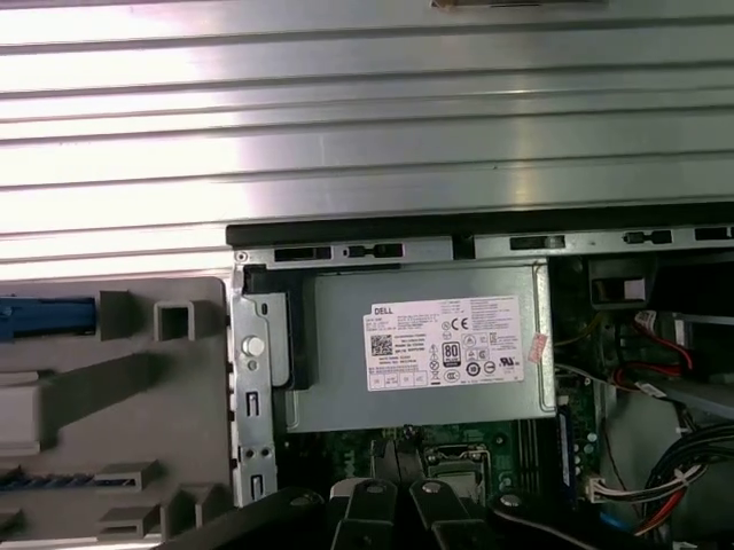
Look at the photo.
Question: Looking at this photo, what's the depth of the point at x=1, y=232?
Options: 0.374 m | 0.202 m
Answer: 0.374 m

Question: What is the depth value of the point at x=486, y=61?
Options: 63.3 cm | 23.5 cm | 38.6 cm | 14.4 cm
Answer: 38.6 cm

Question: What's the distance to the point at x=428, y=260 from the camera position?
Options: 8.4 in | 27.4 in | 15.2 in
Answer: 8.4 in

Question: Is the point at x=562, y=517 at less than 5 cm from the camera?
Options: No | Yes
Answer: No

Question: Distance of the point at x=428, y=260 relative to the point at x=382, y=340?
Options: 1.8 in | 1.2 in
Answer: 1.8 in

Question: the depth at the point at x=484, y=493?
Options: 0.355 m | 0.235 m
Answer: 0.355 m

